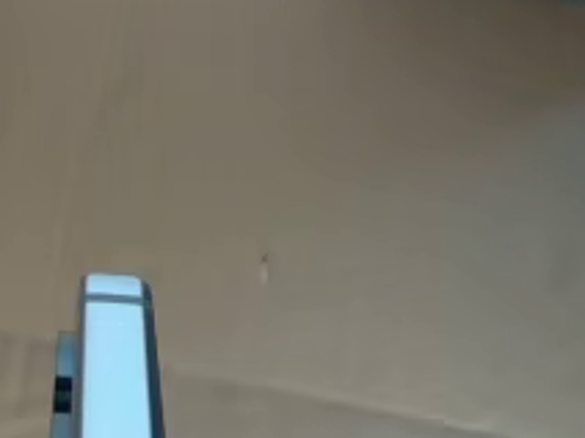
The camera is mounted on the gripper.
### Depth to the spot at [558, 342], please.
a. 0.616 m
b. 0.870 m
b.

### Need depth of the spot at [177, 254] from the camera.
a. 1.833 m
b. 0.835 m
b.

### Which object lies further away from the lens, the spot at [117, 392] or the spot at [575, 279]?
a. the spot at [575, 279]
b. the spot at [117, 392]
a.

### The spot at [131, 230] — depth?
a. 0.831 m
b. 0.412 m
a.

### Estimate the true distance between the spot at [252, 398] and the spot at [131, 230].
a. 0.191 m
b. 0.397 m
a.

### depth from camera for the spot at [252, 398]
a. 0.449 m
b. 0.839 m
b.

### i need the depth for the spot at [299, 414]
a. 0.464 m
b. 1.535 m
c. 0.844 m
d. 2.792 m
c.

